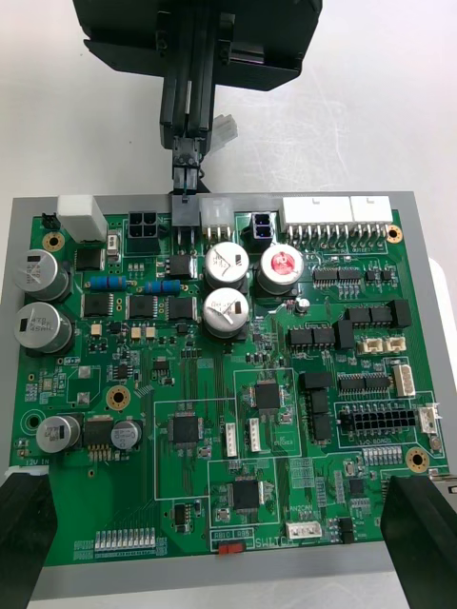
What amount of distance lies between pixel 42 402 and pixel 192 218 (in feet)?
0.314

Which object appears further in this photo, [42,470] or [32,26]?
[32,26]

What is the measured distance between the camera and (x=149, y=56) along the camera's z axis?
0.652 ft

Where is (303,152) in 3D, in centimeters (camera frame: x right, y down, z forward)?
(8.0, -15.3, 37.2)

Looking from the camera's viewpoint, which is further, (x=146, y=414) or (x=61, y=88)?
(x=61, y=88)

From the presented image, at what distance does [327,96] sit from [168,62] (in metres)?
0.281

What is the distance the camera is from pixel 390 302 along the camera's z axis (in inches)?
6.34

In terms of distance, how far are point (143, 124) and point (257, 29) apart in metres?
0.213

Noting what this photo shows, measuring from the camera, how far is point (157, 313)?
0.158 m

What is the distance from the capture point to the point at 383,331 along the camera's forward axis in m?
0.161

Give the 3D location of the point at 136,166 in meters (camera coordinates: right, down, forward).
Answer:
(-0.083, -0.133, 0.356)

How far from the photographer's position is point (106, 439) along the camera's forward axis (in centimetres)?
14.0

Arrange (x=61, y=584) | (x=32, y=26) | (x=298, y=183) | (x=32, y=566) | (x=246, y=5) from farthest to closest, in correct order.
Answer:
(x=32, y=26) > (x=298, y=183) > (x=246, y=5) > (x=61, y=584) > (x=32, y=566)

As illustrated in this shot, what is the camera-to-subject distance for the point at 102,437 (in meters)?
0.141

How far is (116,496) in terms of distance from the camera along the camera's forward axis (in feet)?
0.456

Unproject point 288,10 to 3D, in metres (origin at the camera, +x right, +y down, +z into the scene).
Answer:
(0.030, -0.137, 0.171)

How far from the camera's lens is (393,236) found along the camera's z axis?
176 mm

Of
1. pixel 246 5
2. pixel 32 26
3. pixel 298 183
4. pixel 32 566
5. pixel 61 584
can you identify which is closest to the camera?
pixel 32 566

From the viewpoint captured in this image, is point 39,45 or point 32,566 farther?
point 39,45

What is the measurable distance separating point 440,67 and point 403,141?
118 millimetres

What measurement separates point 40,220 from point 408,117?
0.395 metres

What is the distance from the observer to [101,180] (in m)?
0.349

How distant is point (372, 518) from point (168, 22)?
235mm
